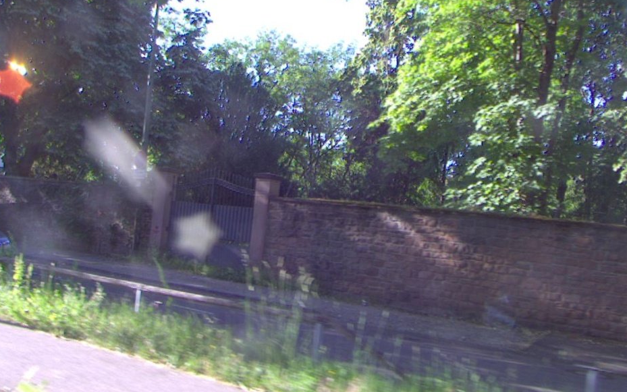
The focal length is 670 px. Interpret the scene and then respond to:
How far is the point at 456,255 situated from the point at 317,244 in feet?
13.3

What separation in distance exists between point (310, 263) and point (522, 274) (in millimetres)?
5794

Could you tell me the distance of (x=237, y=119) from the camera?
33.2 metres

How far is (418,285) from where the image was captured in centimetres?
1718

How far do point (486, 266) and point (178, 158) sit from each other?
53.5ft

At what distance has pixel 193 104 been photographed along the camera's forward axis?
30017 millimetres

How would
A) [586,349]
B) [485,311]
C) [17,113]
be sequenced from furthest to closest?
1. [17,113]
2. [485,311]
3. [586,349]

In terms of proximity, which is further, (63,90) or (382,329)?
(63,90)

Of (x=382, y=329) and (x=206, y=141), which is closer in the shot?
(x=382, y=329)

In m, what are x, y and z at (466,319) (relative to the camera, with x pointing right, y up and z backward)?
(3.72, -2.92, -16.34)

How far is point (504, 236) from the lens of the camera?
53.3 feet

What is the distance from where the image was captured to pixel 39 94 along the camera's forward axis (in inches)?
1192

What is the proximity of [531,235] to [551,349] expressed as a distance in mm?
3292

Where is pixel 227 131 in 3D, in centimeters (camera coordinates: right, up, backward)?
(-426, 303, -3277)

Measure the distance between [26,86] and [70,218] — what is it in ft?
38.4

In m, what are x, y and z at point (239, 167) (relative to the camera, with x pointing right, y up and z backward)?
(-3.67, 1.33, -32.88)

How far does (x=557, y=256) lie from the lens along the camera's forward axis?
15677 millimetres

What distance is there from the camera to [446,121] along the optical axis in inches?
804

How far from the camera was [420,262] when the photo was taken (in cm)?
1717

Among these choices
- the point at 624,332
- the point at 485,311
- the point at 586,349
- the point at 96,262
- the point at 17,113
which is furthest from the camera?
the point at 17,113

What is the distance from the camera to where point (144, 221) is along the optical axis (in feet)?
74.3

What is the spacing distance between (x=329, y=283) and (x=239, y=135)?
1826 centimetres
